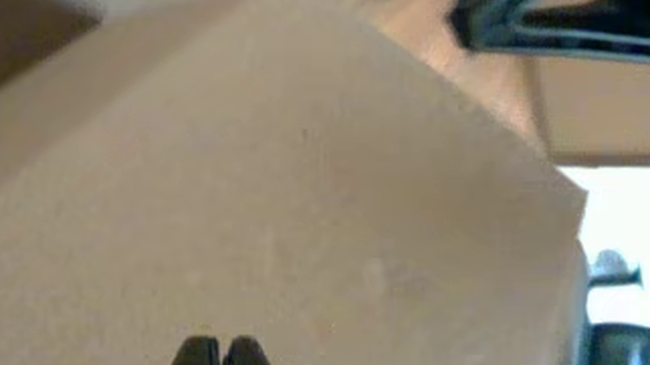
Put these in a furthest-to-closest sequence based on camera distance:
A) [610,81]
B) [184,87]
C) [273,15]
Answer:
[610,81] > [273,15] > [184,87]

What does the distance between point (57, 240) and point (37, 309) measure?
0.017 metres

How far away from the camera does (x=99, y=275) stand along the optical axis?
15.5cm

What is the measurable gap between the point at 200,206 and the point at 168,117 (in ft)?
0.093

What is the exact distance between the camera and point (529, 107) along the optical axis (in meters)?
0.914

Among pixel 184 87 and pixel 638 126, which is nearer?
pixel 184 87

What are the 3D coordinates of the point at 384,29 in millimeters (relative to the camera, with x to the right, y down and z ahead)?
(46, -124, 532)

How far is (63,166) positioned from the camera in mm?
161

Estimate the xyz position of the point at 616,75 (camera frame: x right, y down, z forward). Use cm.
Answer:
(36.7, -13.8, 88.5)

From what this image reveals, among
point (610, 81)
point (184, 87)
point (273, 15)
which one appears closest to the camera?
point (184, 87)

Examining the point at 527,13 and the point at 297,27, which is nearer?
the point at 527,13

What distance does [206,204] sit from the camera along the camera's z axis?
0.590ft

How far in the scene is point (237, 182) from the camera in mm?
188

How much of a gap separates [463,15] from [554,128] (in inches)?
31.81

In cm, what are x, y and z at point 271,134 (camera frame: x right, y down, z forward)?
(-1.7, -1.5, 20.2)

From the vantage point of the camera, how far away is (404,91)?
241 mm

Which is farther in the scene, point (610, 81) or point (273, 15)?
point (610, 81)

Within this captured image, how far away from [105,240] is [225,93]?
0.063m

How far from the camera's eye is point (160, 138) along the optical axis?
18.0cm

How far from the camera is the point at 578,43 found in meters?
0.211

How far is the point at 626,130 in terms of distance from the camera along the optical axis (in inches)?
36.51

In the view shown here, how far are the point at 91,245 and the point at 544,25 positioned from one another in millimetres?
148

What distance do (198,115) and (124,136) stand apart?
0.082 feet
